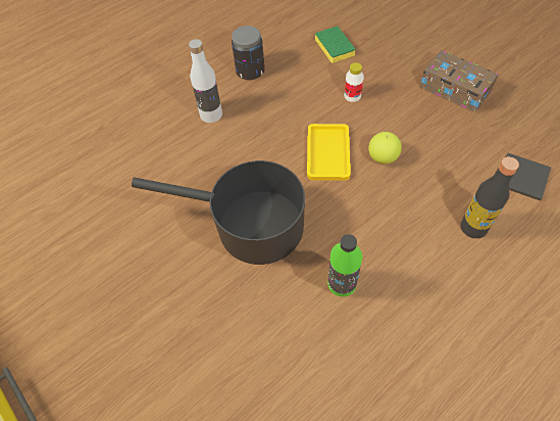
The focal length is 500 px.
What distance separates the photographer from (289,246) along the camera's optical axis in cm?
106.2

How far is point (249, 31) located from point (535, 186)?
805mm

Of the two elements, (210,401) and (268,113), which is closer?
(210,401)

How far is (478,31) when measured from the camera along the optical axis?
1460 mm

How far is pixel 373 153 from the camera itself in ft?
3.870

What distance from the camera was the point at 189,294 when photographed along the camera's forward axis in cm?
105.3

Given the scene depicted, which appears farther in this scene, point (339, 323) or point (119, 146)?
point (119, 146)

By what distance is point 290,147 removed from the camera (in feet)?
4.118

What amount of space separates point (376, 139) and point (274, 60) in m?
0.439

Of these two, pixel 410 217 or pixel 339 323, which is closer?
pixel 339 323

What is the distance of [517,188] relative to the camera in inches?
45.34

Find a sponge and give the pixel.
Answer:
(335, 44)

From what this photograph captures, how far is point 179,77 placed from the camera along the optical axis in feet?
4.622

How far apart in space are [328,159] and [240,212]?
25.9 centimetres

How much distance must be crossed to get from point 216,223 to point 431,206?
1.632 feet

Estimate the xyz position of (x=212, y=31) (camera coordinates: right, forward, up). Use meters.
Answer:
(-0.205, 1.510, 0.545)

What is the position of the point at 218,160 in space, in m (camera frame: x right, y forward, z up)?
(-0.153, 1.242, 0.124)

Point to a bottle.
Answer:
(204,85)

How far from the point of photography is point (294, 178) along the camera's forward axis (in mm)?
1075
